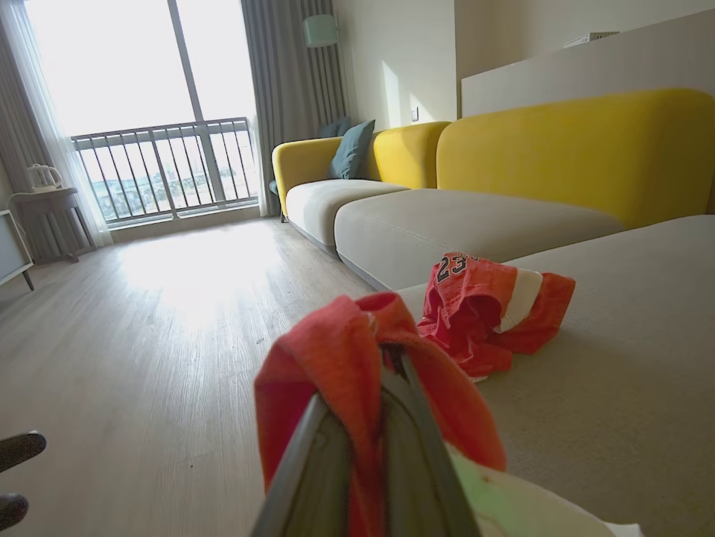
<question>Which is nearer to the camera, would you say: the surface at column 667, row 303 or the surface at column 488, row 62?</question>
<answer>The surface at column 667, row 303.</answer>
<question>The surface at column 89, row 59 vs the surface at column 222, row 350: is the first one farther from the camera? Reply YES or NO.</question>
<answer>YES.</answer>
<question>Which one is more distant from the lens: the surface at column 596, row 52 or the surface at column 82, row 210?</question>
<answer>The surface at column 82, row 210.</answer>
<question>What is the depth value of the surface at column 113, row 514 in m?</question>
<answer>0.73 meters.</answer>
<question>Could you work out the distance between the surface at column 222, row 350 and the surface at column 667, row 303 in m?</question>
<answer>1.23 meters.</answer>
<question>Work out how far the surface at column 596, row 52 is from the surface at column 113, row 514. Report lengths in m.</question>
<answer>1.90 meters.</answer>
